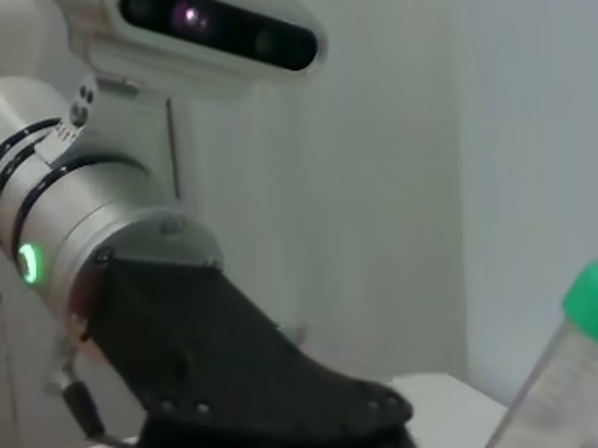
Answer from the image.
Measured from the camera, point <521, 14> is 724 mm away.
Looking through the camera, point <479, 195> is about 808 mm away.
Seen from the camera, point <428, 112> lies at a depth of 1022 mm.
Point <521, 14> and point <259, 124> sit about 701 mm from each other.
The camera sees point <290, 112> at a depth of 1302 mm.
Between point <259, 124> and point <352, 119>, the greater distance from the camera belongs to point <259, 124>.
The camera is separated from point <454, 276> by 1026 mm.
